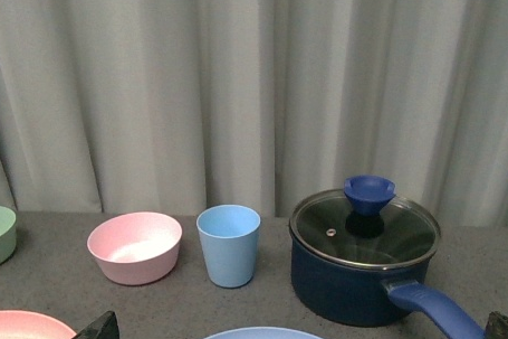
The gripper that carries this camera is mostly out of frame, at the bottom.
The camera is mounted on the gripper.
How far past the fingertips, in the pointing direction, is the blue cup?
36.6 centimeters
In the photo, does the blue cup appear to the left of the hand?
yes
